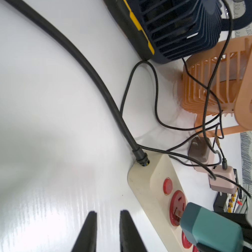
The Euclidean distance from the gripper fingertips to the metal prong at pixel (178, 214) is 5.0 in.
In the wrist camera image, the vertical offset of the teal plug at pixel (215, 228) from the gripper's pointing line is 2.2 in down.
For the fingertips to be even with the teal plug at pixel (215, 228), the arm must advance 1.3 in.
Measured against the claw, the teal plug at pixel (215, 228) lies right.
